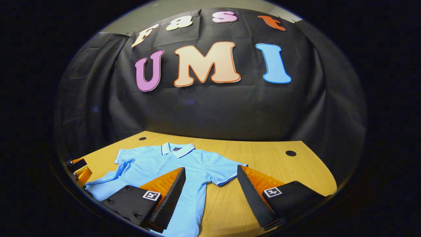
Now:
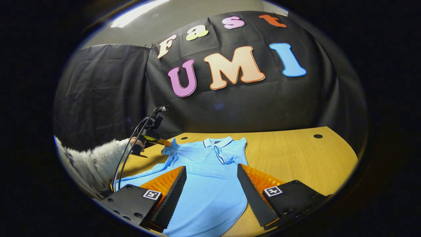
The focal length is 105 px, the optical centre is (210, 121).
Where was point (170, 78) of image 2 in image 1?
[136, 70]
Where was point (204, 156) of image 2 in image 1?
[158, 167]
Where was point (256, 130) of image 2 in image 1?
[220, 137]
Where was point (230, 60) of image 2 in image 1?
[204, 54]
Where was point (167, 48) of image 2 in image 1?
[144, 37]
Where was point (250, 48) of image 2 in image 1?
[232, 44]
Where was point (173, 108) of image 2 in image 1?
[133, 103]
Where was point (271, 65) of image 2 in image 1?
[251, 66]
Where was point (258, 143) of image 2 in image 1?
[221, 155]
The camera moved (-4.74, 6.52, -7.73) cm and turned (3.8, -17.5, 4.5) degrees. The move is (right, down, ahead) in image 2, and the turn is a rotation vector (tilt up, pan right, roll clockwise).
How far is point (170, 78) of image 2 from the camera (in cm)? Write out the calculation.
Match in image 1: (136, 70)
Lens distortion: too large to triangulate
Depth by eye: about 80.8 cm
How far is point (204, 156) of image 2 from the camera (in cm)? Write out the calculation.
Match in image 1: (158, 167)
Lens distortion: too large to triangulate
Depth by eye: about 44.0 cm
